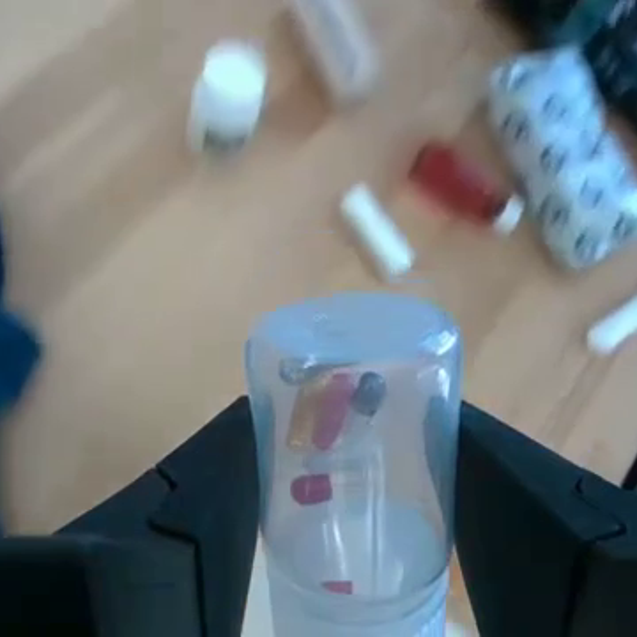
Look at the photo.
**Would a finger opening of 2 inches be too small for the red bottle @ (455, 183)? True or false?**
False

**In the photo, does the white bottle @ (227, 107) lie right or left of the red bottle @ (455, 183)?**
Left

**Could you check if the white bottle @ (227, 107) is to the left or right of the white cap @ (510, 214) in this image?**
Left

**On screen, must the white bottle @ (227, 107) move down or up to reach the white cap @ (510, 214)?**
Down

